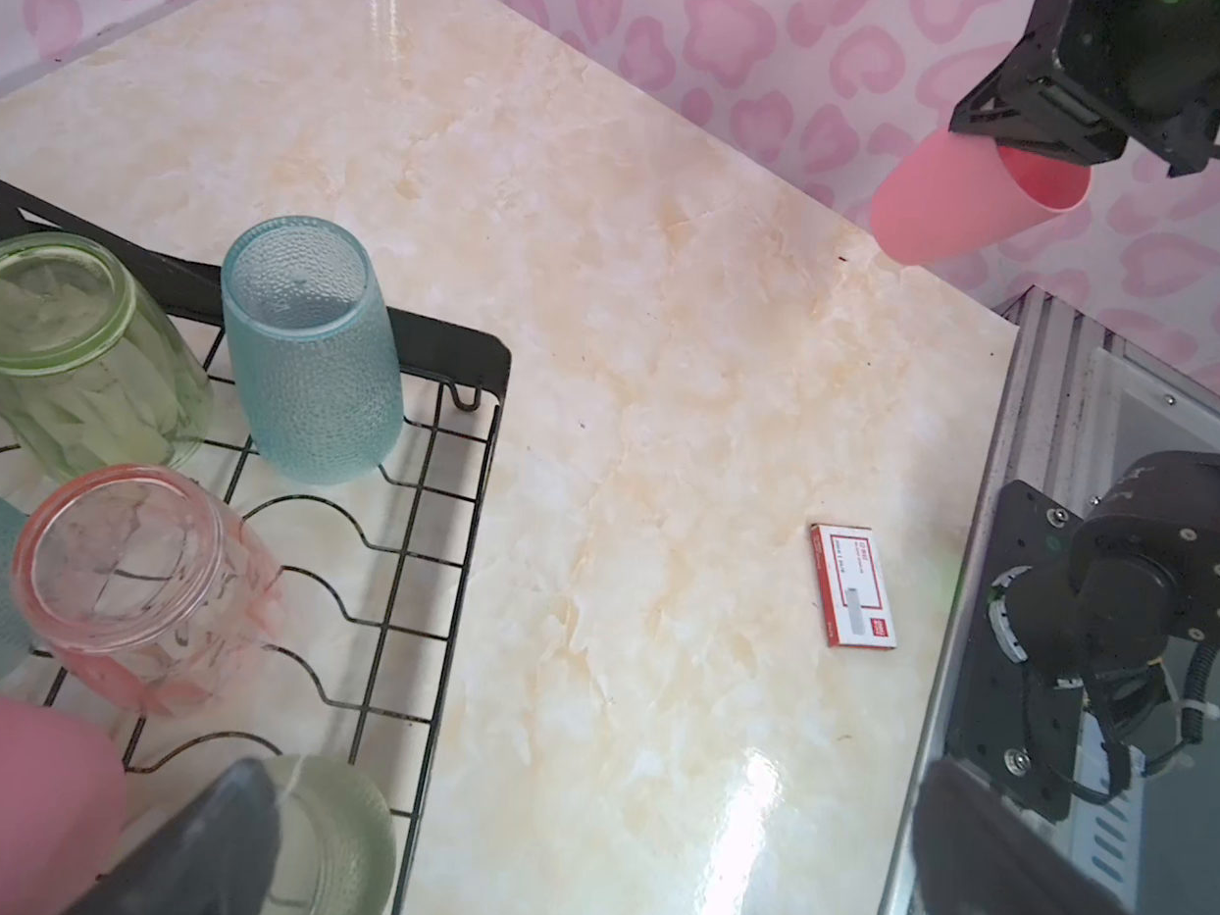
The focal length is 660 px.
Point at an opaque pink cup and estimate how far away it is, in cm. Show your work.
Pixel: (953, 199)
Endpoints: (953, 133), (999, 242)
Size in the image = sqrt((999 - 953)**2 + (242 - 133)**2) = 118 px
Real size ~ 6.4 cm
Depth = focal length * real size / size in the image = 660 * 6.4 / 118 = 35.8 cm
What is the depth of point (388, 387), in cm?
31.4
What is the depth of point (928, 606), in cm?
42.0
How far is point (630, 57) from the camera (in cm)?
66.3
